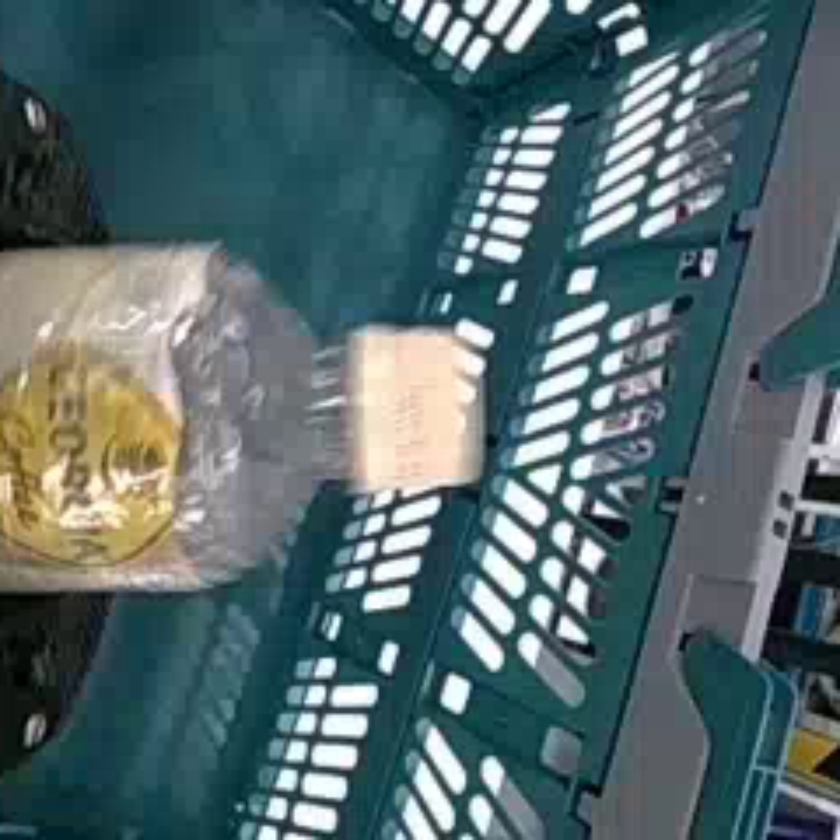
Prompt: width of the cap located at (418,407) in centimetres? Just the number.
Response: 2.7

